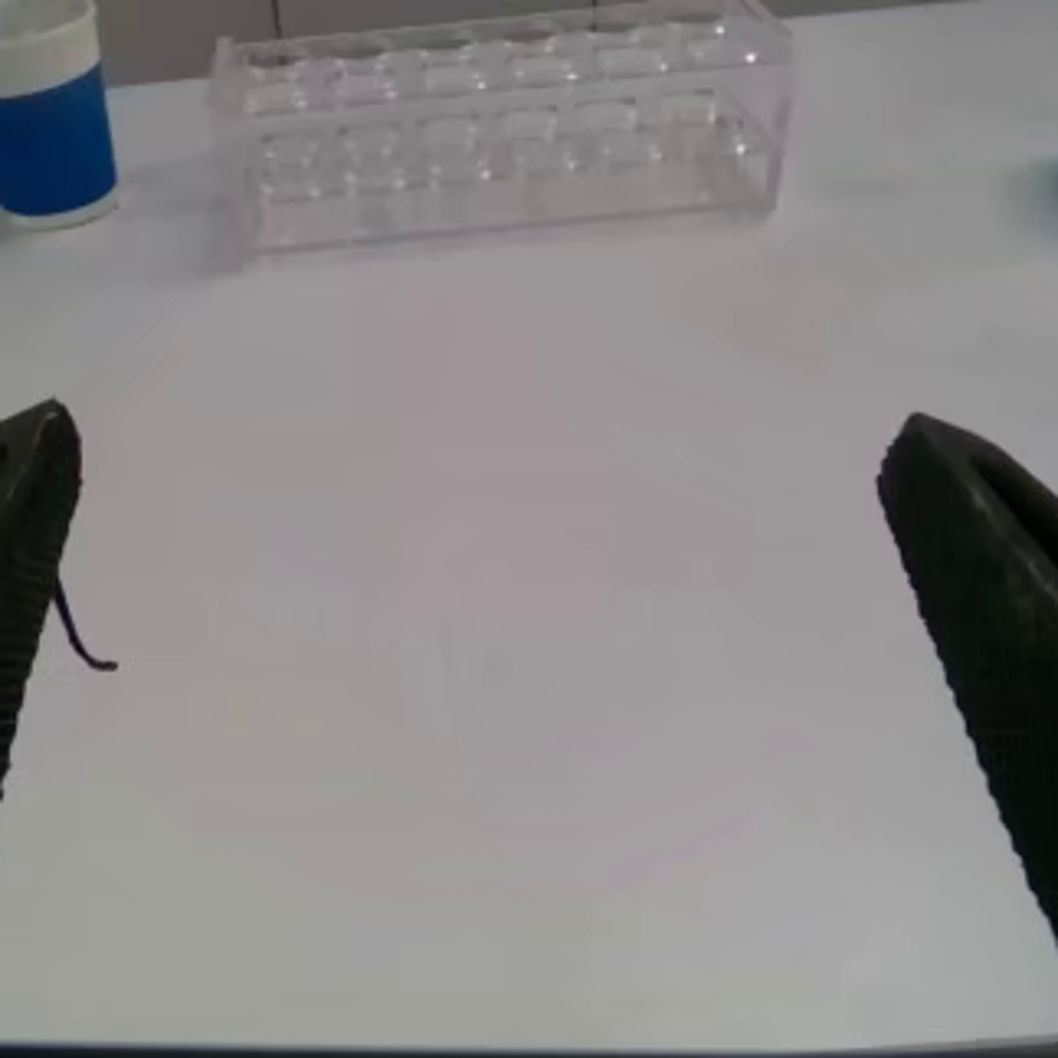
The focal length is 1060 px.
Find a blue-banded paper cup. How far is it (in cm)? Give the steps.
Position in the image: (24, 80)
Opposite edges: (10, 38), (34, 223)
Size in the image = sqrt((34 - 10)^2 + (223 - 38)^2) = 187 px
True size: about 8.6 cm
Distance = focal length * true size / size in the image = 1060 * 8.6 / 187 = 48.7 cm
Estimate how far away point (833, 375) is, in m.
0.369
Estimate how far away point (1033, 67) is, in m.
0.554
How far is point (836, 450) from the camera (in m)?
0.340
